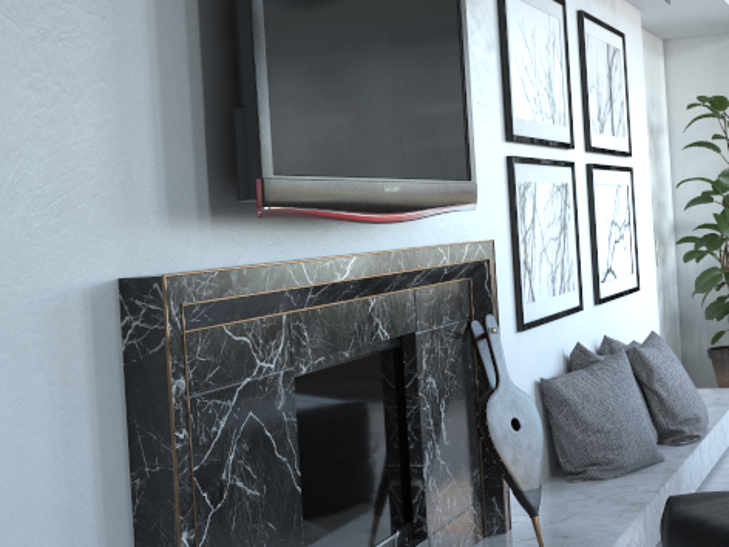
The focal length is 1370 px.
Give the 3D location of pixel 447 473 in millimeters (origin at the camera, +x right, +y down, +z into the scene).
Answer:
(200, 481, 3307)

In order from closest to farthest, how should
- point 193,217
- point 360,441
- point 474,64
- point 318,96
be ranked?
point 193,217, point 318,96, point 360,441, point 474,64

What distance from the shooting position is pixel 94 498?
2.00 meters

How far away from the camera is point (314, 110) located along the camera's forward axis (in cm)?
248

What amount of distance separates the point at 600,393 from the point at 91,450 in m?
2.55

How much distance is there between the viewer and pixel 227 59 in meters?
2.43

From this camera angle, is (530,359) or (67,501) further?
(530,359)

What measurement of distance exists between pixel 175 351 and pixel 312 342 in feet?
1.92

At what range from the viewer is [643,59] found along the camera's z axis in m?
6.74

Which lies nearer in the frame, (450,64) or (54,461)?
(54,461)

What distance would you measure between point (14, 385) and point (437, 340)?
5.19ft

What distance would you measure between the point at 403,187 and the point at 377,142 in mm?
147

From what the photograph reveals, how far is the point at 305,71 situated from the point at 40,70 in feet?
2.08

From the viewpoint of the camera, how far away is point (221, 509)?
2272mm

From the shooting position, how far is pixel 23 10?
1.89m

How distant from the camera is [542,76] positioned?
440cm

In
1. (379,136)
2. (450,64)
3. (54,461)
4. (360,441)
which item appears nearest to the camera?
(54,461)

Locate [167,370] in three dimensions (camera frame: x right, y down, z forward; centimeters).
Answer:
(-29, 14, 205)

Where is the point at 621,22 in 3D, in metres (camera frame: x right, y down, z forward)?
(1.10, -1.07, 5.74)

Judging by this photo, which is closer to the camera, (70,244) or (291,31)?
(70,244)

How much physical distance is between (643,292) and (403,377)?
2.93 m

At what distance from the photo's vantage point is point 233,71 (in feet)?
8.03

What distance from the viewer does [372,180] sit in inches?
107
